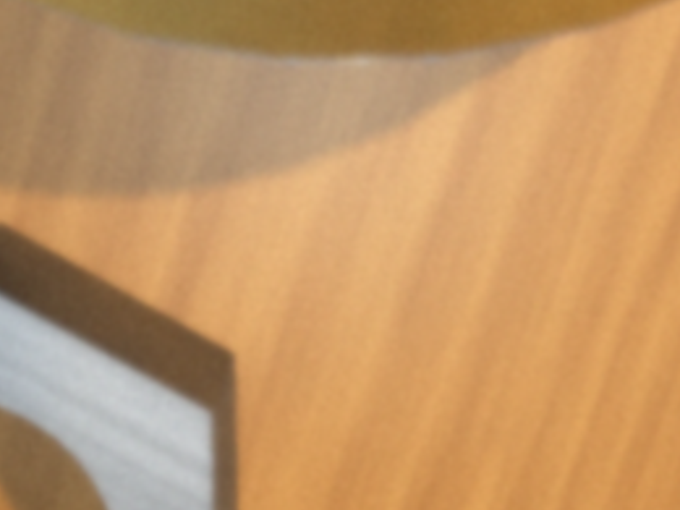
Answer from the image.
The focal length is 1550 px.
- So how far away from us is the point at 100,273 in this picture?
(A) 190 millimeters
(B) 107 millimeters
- (B)
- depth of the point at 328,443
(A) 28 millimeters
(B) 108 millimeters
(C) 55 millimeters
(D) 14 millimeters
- (B)
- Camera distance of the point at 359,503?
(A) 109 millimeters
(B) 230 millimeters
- (A)
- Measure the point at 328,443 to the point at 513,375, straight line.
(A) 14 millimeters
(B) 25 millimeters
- (A)
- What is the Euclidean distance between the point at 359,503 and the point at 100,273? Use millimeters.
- 24 millimeters
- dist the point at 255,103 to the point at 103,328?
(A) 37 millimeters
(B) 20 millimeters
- (B)
